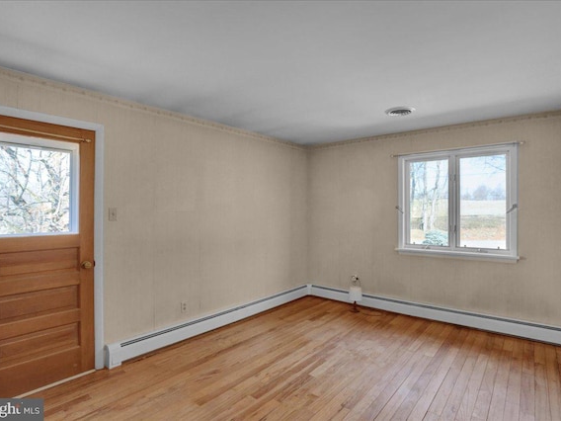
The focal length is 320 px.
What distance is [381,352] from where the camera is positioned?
3.16 meters

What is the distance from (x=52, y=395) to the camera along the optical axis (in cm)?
249

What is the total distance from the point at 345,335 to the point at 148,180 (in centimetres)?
270

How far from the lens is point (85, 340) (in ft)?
9.30

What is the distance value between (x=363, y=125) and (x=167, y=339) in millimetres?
3316

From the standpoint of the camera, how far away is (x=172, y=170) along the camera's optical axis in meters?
3.44

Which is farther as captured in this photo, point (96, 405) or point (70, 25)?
point (96, 405)

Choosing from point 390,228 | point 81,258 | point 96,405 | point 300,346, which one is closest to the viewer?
point 96,405

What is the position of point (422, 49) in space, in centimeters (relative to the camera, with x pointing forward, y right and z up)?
(203, 92, 104)

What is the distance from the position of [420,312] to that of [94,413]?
3642mm

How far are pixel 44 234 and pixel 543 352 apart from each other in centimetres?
469

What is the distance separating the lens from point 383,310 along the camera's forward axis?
442 centimetres

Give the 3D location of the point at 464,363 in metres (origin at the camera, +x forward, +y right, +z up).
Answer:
(2.90, 1.71, -1.42)

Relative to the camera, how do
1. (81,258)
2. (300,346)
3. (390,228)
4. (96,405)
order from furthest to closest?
(390,228), (300,346), (81,258), (96,405)

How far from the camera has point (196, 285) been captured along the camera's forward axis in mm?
3665

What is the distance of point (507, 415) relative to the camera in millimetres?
2155

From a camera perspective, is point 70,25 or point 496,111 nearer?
point 70,25

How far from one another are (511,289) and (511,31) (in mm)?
2883

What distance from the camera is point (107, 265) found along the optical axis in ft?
9.70

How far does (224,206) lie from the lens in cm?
401

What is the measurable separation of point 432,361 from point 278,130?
3.17m

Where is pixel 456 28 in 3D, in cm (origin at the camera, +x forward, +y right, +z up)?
(177, 100, 103)

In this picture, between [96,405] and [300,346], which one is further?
[300,346]
